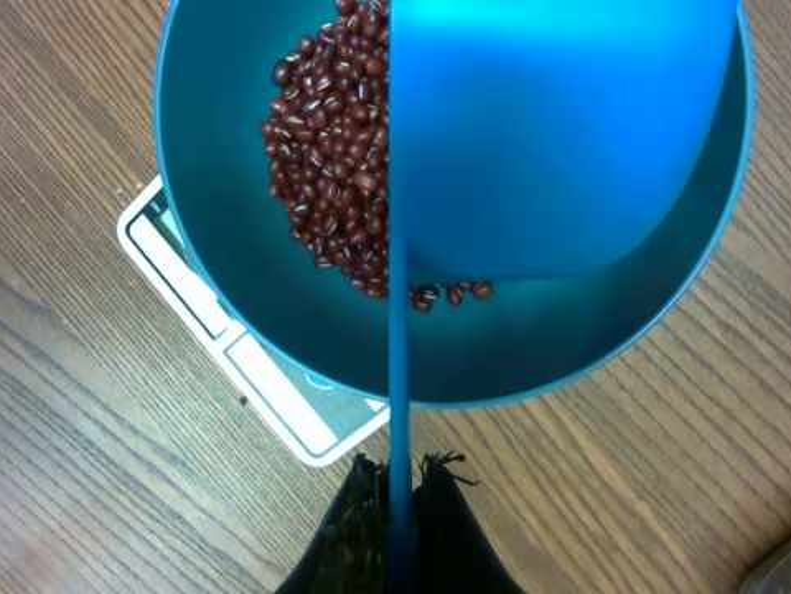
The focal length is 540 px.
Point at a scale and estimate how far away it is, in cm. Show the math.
Position in the image: (318, 418)
Opposite edges: (123, 211), (354, 444)
Apparent span = √((354 - 123)² + (444 - 211)²) = 328 px
Actual span ≈ 15.3 cm
Depth = focal length × actual span / apparent span = 540 × 15.3 / 328 = 25.2 cm
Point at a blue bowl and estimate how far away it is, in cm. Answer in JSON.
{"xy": [498, 348], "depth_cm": 18.5}
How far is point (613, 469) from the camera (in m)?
0.256
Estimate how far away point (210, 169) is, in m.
0.175
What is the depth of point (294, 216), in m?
0.200
